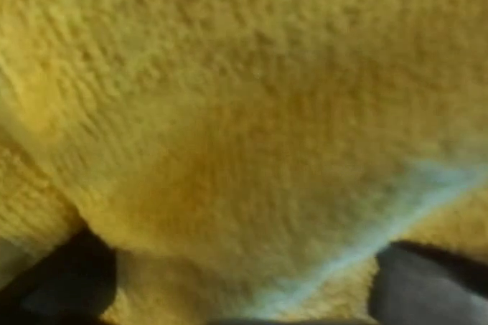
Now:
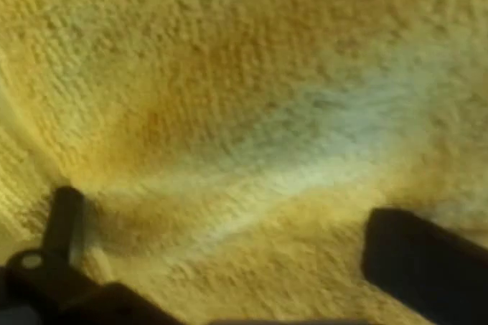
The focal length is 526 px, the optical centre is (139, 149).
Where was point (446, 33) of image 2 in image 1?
out of view
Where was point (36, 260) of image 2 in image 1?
on the gripper
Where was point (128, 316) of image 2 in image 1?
on the gripper
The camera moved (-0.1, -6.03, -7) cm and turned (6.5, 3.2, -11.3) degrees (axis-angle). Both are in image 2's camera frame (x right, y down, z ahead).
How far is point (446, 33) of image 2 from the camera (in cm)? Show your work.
Same point in image 1: out of view, so can't triangulate
Depth by eye ~ 11.8 cm
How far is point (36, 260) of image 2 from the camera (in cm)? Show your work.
Same point in image 1: it moves with the camera, so can't triangulate
Depth by eye ~ 11.4 cm
